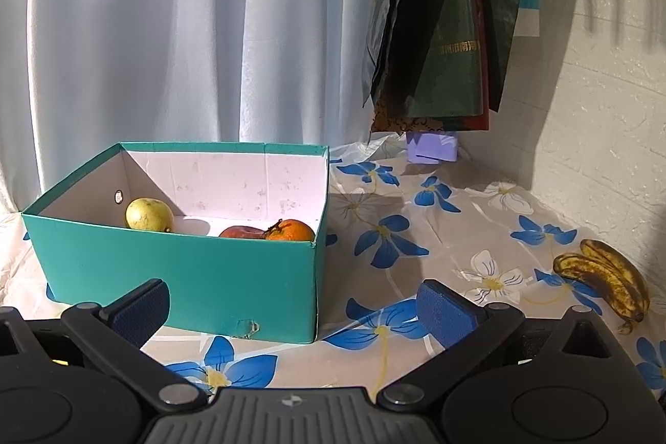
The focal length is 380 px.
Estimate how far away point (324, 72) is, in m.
0.622
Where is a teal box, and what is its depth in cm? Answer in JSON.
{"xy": [253, 289], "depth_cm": 29.0}
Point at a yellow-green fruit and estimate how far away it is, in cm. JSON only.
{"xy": [146, 213], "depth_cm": 42.3}
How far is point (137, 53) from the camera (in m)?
0.519
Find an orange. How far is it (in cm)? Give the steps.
Position in the image: (287, 229)
Edges: (268, 229), (313, 230)
Apparent size = sqrt((313 - 268)^2 + (230 - 229)^2) = 45 px
Actual size ≈ 3.5 cm
Depth = focal length * actual size / apparent size = 380 * 3.5 / 45 = 29.6 cm
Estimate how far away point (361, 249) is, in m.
0.435
